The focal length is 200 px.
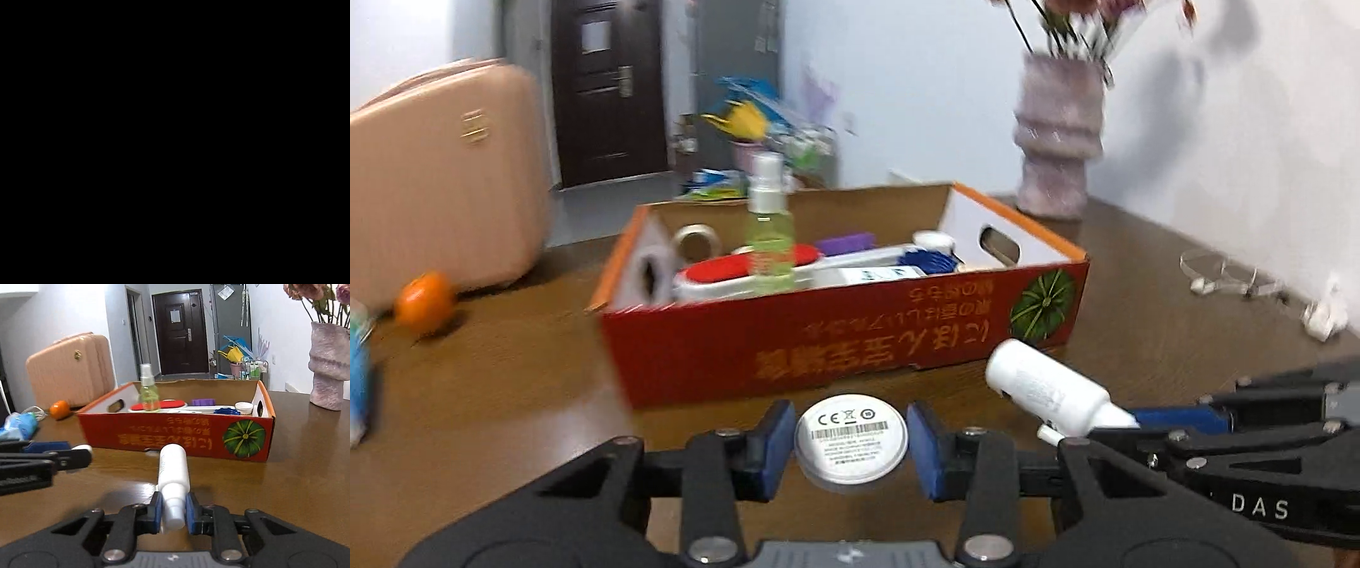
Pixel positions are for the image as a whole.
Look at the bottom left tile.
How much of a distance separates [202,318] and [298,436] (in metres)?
4.620

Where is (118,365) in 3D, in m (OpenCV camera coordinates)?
(-0.854, -0.934, 2.856)

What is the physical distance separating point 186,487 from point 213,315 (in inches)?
120.90

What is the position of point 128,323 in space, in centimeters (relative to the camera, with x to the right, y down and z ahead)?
(-80.9, -185.4, 315.0)

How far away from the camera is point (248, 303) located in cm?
238.6

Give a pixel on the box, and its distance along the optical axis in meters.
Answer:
(173, 439), 0.293 meters

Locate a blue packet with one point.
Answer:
[20, 425]

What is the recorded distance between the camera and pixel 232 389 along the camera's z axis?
45.1 centimetres

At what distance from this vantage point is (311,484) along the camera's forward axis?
212mm

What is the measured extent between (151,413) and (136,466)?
82 millimetres

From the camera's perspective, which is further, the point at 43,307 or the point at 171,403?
the point at 43,307

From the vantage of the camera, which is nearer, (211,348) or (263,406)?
(263,406)

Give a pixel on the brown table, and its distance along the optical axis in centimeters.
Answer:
(307, 471), 23.7 centimeters

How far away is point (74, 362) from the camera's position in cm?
53.7

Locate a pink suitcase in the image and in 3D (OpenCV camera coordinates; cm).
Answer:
[71, 367], at (-31.7, -19.2, 54.4)

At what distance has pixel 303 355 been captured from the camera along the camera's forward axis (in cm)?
99.3

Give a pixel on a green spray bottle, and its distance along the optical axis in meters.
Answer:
(148, 393), 0.371 meters

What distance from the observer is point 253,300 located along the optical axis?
206.7 centimetres

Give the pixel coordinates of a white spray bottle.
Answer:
[173,471]

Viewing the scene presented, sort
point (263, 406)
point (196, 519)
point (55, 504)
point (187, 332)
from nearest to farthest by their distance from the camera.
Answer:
point (196, 519)
point (55, 504)
point (263, 406)
point (187, 332)

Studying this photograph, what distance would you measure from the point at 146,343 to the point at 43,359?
3.794 meters

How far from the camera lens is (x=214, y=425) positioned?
262 mm

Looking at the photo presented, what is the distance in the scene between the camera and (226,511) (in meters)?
0.095
